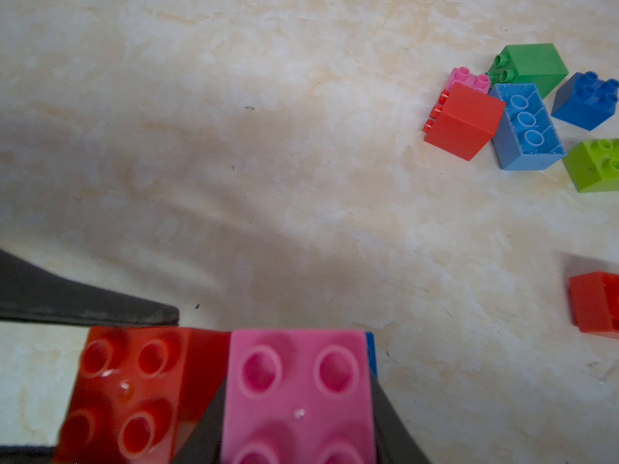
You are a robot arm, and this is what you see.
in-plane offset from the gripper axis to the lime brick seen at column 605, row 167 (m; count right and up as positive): 0.21, 0.03
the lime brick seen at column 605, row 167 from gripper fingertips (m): 0.25
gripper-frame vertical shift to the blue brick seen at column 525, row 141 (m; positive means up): 0.05
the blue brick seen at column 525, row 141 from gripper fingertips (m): 0.22
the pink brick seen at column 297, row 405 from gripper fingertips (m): 0.04
